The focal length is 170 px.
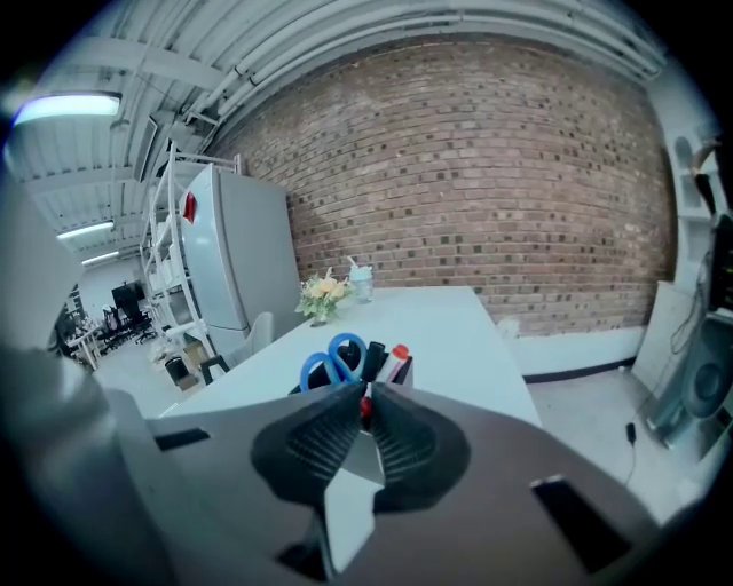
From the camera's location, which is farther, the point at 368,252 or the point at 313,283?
the point at 368,252

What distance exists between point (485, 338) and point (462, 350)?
8.0 centimetres

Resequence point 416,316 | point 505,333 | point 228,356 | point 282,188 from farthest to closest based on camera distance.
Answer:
1. point 282,188
2. point 505,333
3. point 228,356
4. point 416,316

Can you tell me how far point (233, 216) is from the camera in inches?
27.59

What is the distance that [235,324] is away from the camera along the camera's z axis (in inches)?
29.81

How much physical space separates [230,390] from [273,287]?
0.79m

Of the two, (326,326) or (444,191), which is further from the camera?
(444,191)

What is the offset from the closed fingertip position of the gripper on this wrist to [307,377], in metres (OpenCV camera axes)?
(-0.044, 0.017, 0.027)

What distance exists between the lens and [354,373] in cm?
16.0

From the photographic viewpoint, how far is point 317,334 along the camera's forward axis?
50.8 centimetres

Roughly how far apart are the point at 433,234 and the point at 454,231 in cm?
11.5

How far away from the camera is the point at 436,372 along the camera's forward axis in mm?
291

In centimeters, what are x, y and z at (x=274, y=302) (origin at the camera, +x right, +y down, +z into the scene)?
(-57.4, 5.1, 98.2)

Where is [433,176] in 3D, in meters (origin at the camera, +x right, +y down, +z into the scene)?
(0.358, -0.644, 0.806)

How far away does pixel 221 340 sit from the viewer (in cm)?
87.1

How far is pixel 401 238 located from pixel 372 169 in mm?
450

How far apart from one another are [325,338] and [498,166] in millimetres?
1175

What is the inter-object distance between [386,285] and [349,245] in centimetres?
34.9

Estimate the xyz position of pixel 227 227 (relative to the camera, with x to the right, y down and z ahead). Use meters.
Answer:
(-0.688, -0.330, 0.677)

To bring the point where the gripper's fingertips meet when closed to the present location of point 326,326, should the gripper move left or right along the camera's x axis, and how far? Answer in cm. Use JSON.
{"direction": "left", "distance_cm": 12.8}

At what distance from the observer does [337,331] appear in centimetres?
51.3

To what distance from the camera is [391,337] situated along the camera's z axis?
0.44 m

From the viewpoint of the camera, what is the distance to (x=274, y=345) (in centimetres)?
46.7

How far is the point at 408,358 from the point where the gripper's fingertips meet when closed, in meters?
0.08

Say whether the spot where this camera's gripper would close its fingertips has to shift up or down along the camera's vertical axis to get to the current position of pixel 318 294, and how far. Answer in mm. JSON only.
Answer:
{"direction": "up", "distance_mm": 52}

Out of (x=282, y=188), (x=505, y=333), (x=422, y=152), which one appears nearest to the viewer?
(x=422, y=152)

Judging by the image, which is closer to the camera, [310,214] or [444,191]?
[444,191]
